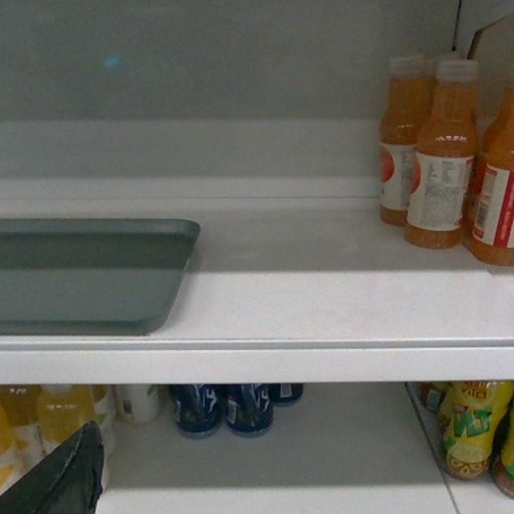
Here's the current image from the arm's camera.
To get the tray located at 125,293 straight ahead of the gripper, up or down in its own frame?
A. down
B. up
A
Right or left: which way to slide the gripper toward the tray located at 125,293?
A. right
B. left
B
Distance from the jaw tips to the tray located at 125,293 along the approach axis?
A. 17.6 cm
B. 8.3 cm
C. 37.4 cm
C
